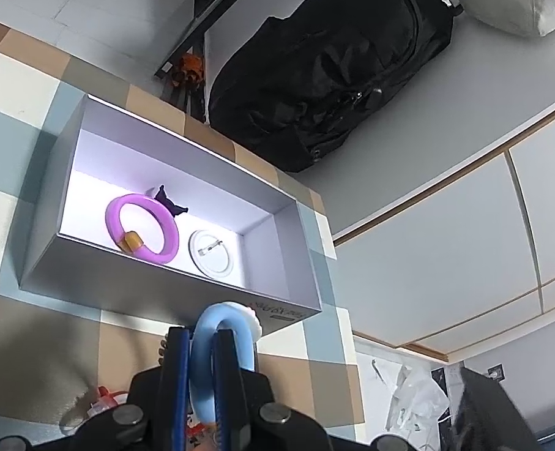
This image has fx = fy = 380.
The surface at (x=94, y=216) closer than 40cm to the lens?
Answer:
yes
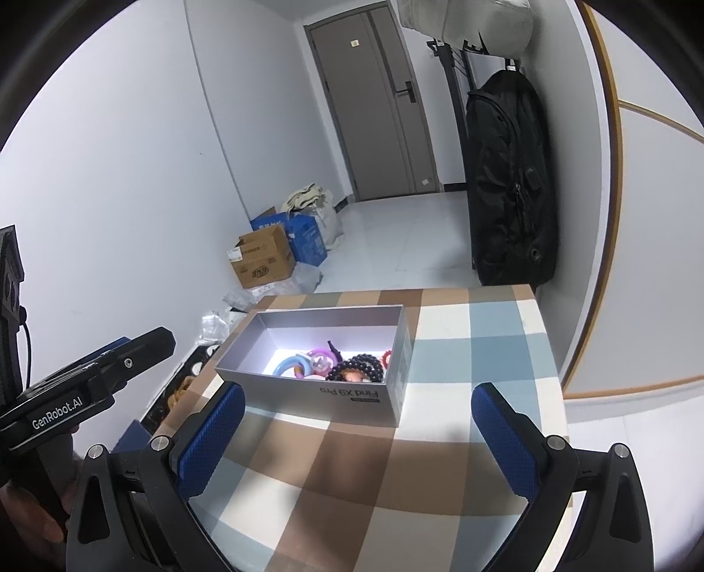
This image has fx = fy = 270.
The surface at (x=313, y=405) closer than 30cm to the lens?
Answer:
yes
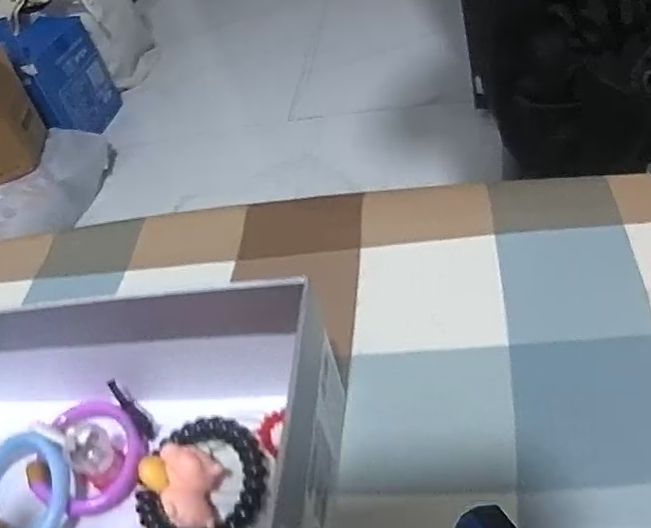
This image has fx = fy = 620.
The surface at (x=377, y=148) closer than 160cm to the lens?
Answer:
yes
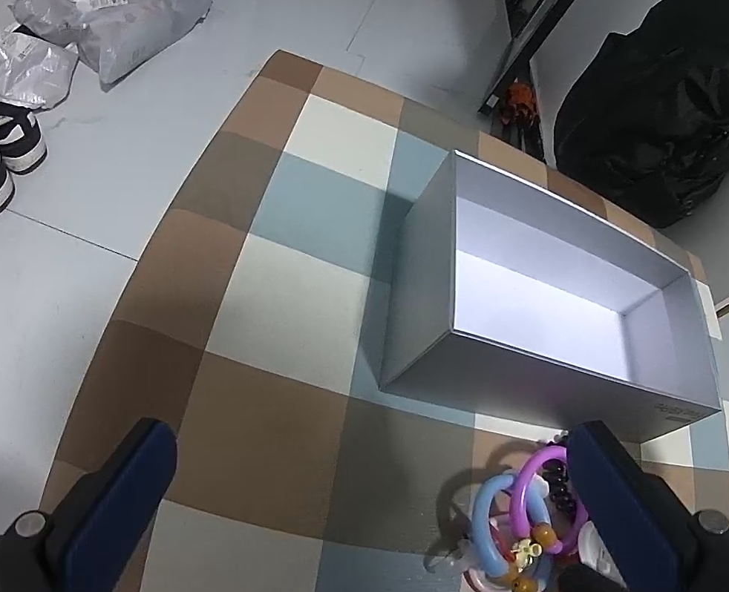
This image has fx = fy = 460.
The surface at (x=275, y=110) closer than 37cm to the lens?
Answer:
yes
